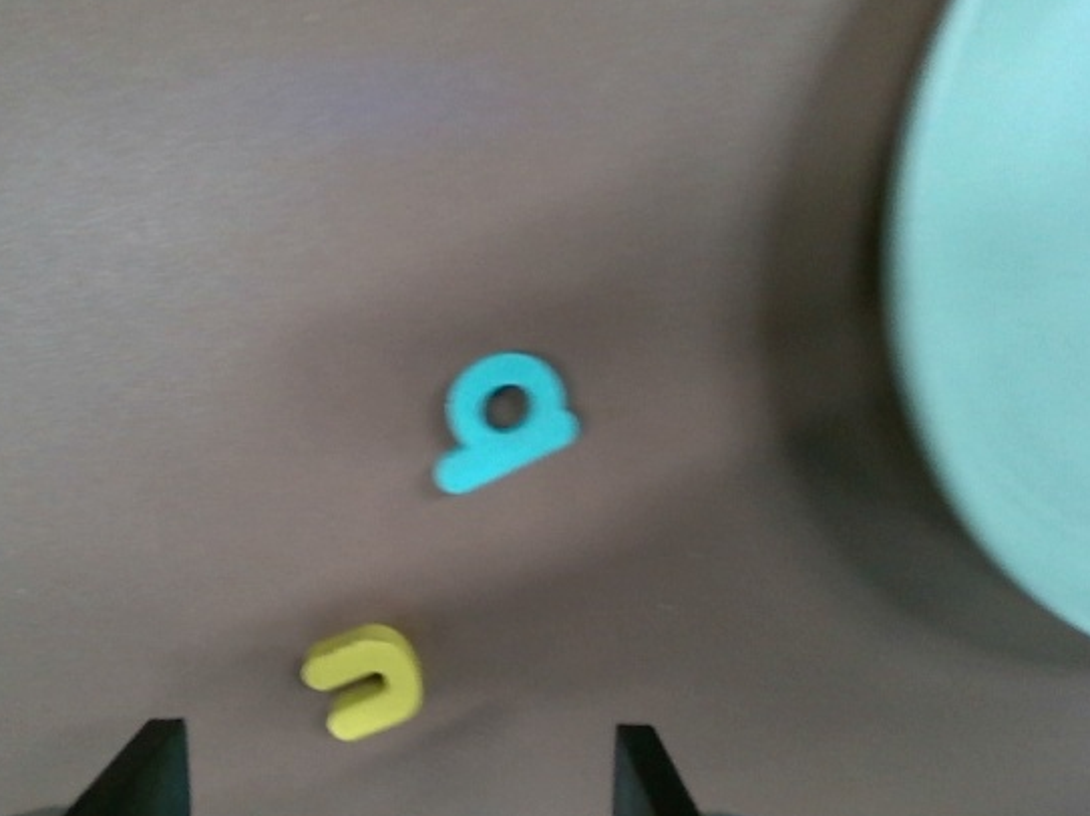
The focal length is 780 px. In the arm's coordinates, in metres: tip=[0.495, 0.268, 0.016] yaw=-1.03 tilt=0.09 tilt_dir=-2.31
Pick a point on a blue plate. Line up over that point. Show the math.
Blue plate: at (992, 250)
Spot straight below the gripper: (410, 704)
Error right in the image ≈ 0.128 m
Error up in the image ≈ 0.102 m
Image right, in the arm's axes = (cos(yaw), sin(yaw)) = (cos(-1.03), sin(-1.03)) = (0.515, -0.857)
Image up, in the arm's axes = (-sin(yaw), cos(yaw)) = (0.857, 0.515)
Move = error right · image right + error up · image up = 0.128 · (0.515, -0.857) + 0.102 · (0.857, 0.515) = (0.153, -0.057) m
Goal = tip + move = (0.495, 0.268) + (0.153, -0.057) = (0.648, 0.211) m
Distance to move = √(0.153² + (-0.057)²) = 0.163 m
Lined up before moving (within 0.02 m)? 0.163 ≥ 0.02, so no
